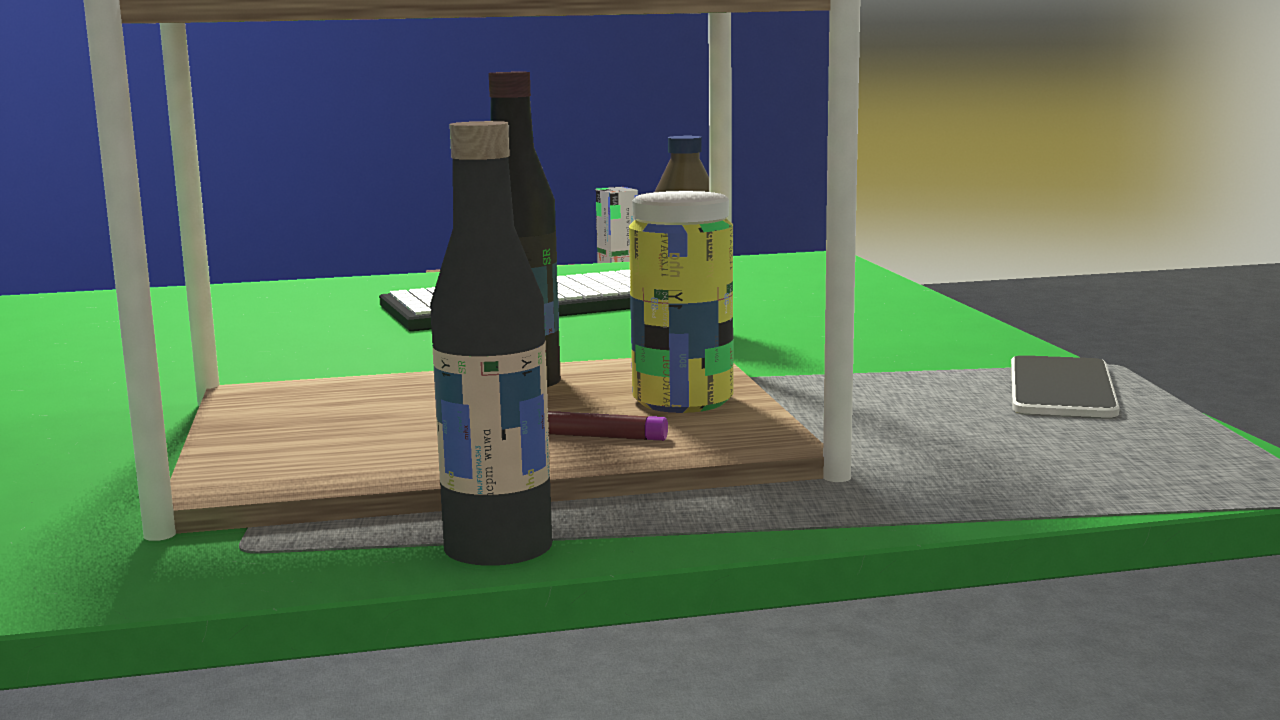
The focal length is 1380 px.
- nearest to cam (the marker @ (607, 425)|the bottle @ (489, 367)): the bottle
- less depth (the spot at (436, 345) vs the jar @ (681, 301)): the spot at (436, 345)
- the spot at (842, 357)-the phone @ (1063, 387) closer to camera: the spot at (842, 357)
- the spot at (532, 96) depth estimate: 438.5 centimeters
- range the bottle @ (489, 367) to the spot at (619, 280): 73.9 centimeters
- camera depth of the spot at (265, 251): 366.6 centimeters
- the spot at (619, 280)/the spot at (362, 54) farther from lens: the spot at (362, 54)
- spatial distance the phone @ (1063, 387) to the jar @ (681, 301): 30.9 centimeters
